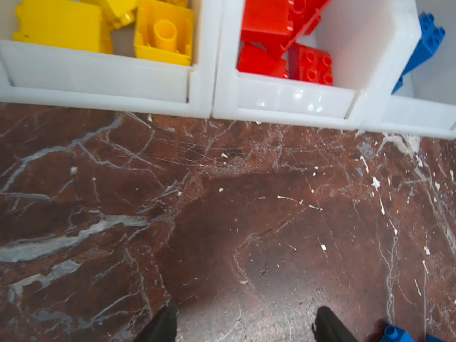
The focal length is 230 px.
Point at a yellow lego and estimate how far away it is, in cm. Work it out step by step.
Pixel: (164, 25)
Opposite edges: (161, 61), (168, 4)
Apparent span = √((168 - 161)² + (61 - 4)²) = 57 px
Physical span ≈ 3.5 cm
Distance from the camera = focal length × physical span / apparent span = 230 × 3.5 / 57 = 14.1 cm
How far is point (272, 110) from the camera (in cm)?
16.4
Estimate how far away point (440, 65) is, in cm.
23.4
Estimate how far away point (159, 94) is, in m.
0.141
